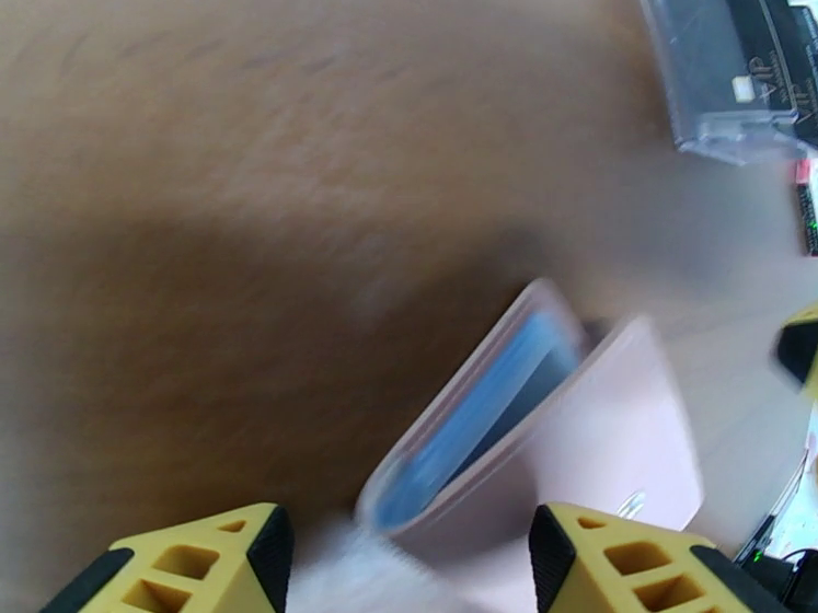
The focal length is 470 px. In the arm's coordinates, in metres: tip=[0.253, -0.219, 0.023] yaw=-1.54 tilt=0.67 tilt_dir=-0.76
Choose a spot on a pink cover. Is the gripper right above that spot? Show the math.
Pink cover: at (607, 444)
Going straight down, the gripper lands at: (431, 518)
Offset right in the image ~ 0.042 m
Offset up in the image ~ 0.012 m
Image right, in the arm's axes = (cos(yaw), sin(yaw)) = (cos(-1.54), sin(-1.54)) = (0.031, -1.000)
Image up, in the arm's axes = (-sin(yaw), cos(yaw)) = (1.000, 0.031)
Move = offset right * image right + offset up * image up = 0.042 * (0.031, -1.000) + 0.012 * (1.000, 0.031) = (0.013, -0.042) m
Goal = tip + move = (0.253, -0.219) + (0.013, -0.042) = (0.266, -0.261) m
Length of the move = sqrt(0.013**2 + (-0.042)**2) = 0.044 m
Lined up (within 0.02 m)? 0.044 >= 0.02, so no
